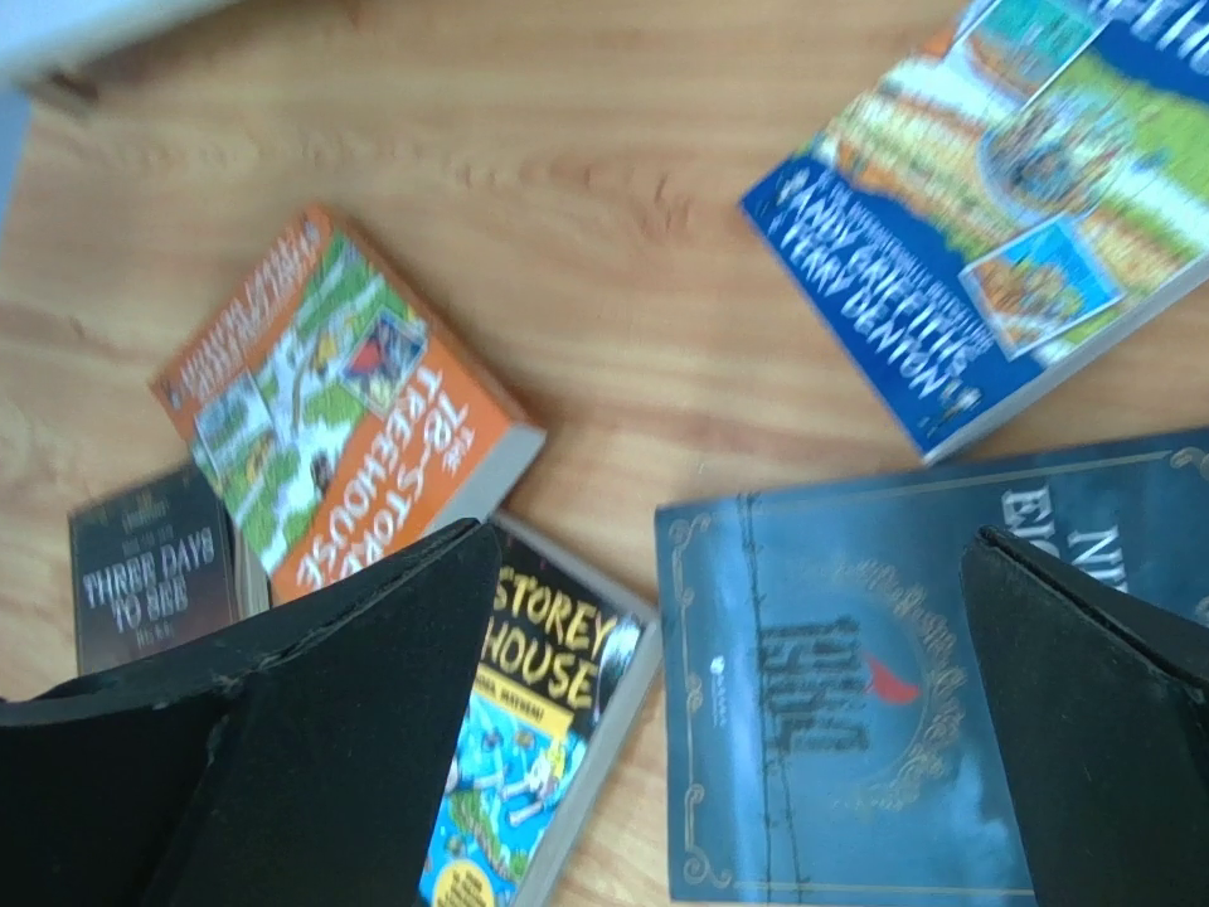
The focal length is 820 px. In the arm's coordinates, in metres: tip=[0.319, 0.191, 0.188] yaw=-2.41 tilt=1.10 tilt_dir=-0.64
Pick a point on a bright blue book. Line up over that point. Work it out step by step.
Bright blue book: pixel (1103, 170)
Going straight down, the gripper lands at: (883, 571)
Error right in the image: about 0.081 m
Error up in the image: about 0.130 m
Image right, in the arm's axes = (cos(yaw), sin(yaw)) = (cos(-2.41), sin(-2.41)) = (-0.744, -0.668)
Image up, in the arm's axes = (-sin(yaw), cos(yaw)) = (0.668, -0.744)
Move = error right * image right + error up * image up = 0.081 * (-0.744, -0.668) + 0.130 * (0.668, -0.744) = (0.027, -0.151) m
Goal = tip + move = (0.319, 0.191) + (0.027, -0.151) = (0.346, 0.040) m
Distance to move = sqrt(0.027^2 + (-0.151)^2) = 0.153 m
Already lined up (within 0.02 m)? 0.153 >= 0.02, so no
